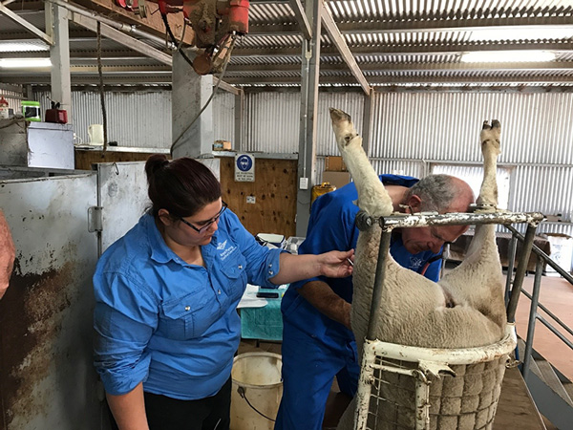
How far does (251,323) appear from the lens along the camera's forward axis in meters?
3.41

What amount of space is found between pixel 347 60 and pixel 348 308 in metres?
6.06

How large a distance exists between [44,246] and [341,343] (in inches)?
54.8

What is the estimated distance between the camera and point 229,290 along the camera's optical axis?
5.74 feet

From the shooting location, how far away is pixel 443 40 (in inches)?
280

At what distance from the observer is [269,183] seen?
20.8 ft

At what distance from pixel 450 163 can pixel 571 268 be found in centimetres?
383

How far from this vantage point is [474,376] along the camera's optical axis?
3.29ft

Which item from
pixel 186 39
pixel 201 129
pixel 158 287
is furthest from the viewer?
pixel 201 129

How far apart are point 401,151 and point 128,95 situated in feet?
28.7

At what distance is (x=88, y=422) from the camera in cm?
185

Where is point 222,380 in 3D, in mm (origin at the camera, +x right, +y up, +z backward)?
(-299, -780, -1878)

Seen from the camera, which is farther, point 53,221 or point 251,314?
point 251,314

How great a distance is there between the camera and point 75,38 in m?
7.23

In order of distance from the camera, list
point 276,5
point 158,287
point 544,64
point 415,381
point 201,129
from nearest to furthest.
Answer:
point 415,381, point 158,287, point 201,129, point 276,5, point 544,64

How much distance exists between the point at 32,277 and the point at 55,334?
11.1 inches

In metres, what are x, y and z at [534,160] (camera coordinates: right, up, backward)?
(6.40, 1.42, -10.30)

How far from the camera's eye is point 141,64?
9617mm

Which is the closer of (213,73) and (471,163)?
(213,73)

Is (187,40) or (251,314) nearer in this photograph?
(187,40)

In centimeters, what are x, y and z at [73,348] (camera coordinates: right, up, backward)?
(-91, -57, -171)

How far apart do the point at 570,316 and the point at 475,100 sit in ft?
19.7

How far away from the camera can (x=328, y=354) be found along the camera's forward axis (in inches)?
78.7
